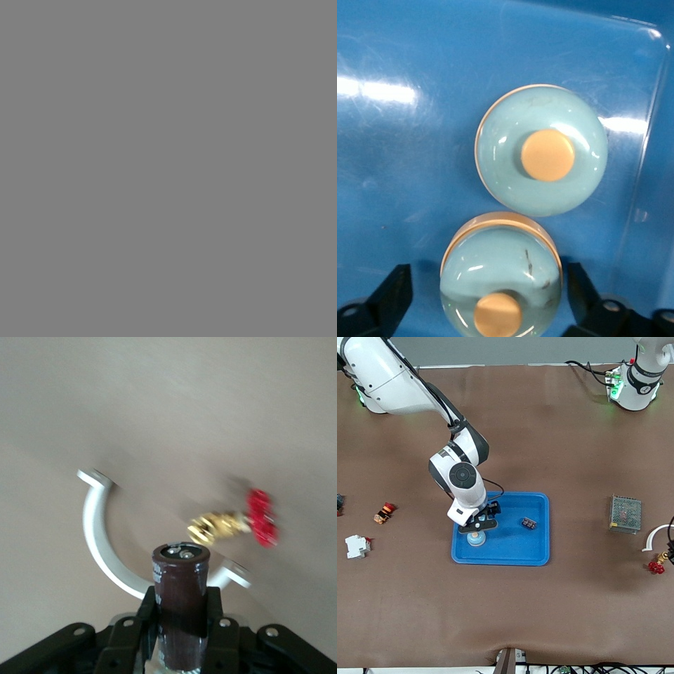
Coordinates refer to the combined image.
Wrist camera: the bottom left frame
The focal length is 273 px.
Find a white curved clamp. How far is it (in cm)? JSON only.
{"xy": [100, 538], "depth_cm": 30.0}
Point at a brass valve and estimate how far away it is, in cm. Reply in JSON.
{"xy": [233, 524], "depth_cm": 25.1}
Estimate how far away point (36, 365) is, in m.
0.275
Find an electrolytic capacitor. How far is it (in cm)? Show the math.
Position in the image: (180, 592)
Edge pixels: (158, 606), (206, 606)
Apparent span = 206 - 158 = 48 px
True span ≈ 2.4 cm
Depth = focal length × true span / apparent span = 273 × 2.4 / 48 = 13.6 cm
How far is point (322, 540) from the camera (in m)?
0.265
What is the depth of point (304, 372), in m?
0.233
